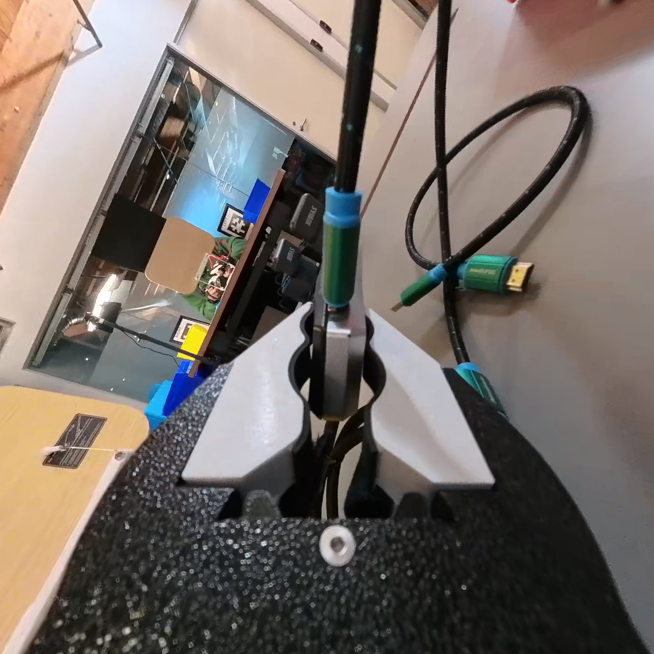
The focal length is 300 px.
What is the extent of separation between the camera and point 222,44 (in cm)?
347.2

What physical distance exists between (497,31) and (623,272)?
346 millimetres

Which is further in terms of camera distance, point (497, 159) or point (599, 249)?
point (497, 159)

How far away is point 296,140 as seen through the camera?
3.84 meters

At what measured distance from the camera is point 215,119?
11.678ft

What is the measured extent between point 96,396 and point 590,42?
4.40 metres

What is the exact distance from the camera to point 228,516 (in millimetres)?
60

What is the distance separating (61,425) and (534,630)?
538 mm

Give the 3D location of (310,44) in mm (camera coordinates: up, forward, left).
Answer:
(3295, 3657, 186)

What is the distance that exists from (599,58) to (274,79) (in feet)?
14.81

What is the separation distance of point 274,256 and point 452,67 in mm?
348

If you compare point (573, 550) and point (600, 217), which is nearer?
point (573, 550)

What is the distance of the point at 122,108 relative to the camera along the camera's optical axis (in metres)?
3.25

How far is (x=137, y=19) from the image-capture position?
3.20m

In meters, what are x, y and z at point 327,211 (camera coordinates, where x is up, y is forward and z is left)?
(0.031, 0.083, 0.000)

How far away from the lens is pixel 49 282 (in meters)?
3.22

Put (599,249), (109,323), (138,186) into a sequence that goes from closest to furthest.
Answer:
1. (599,249)
2. (109,323)
3. (138,186)

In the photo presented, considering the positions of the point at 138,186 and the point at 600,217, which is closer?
the point at 600,217

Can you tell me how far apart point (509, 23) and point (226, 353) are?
164.2cm

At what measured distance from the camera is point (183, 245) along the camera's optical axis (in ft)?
5.06

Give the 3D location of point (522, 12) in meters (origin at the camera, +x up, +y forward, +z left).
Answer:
(0.285, 0.280, -0.178)

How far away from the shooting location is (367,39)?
0.218ft

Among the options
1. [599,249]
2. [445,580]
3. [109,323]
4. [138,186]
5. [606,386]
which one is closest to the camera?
[445,580]
